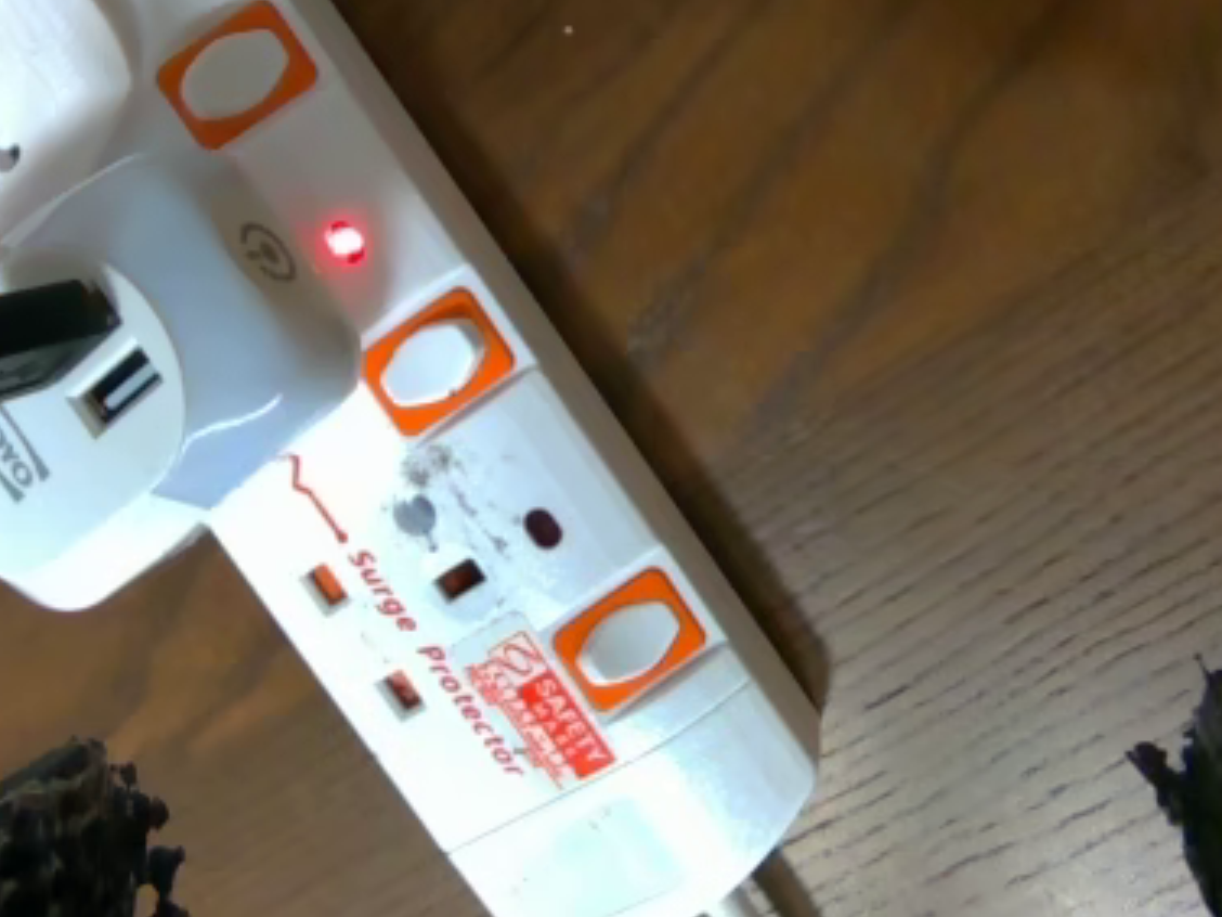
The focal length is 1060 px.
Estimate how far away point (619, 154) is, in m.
0.173
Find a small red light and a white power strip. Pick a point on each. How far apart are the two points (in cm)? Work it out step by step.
Small red light: at (342, 235), depth ≈ 16.3 cm
White power strip: at (336, 404), depth ≈ 15.2 cm
Gap across the image ≈ 2.6 cm
Depth gap = 16.3 - 15.2 = 1.1 cm
Total distance = sqrt(gap across the image^2 + depth gap^2) = sqrt(2.6^2 + 1.1^2) = 2.8 cm
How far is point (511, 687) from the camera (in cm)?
17.0
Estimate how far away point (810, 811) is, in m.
0.192
